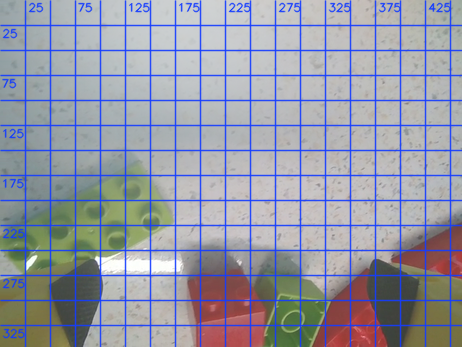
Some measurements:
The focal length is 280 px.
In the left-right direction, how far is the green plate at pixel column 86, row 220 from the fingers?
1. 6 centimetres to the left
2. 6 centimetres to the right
1. 6 centimetres to the left
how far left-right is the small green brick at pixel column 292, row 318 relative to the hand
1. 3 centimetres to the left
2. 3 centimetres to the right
2. 3 centimetres to the right
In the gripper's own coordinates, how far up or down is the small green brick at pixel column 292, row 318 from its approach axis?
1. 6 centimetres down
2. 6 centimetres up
1. 6 centimetres down
